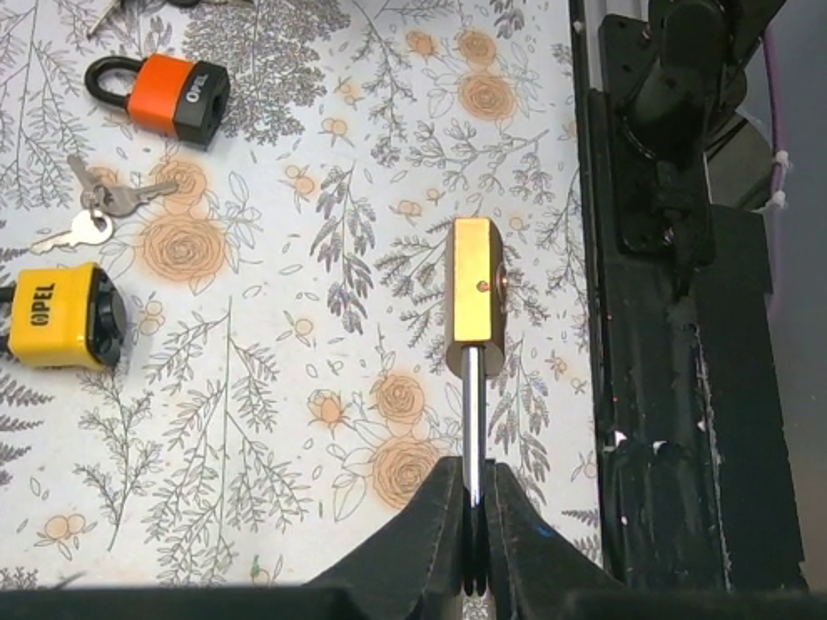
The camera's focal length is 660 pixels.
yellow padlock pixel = (59,315)
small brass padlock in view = Yes.
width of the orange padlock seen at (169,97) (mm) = 42
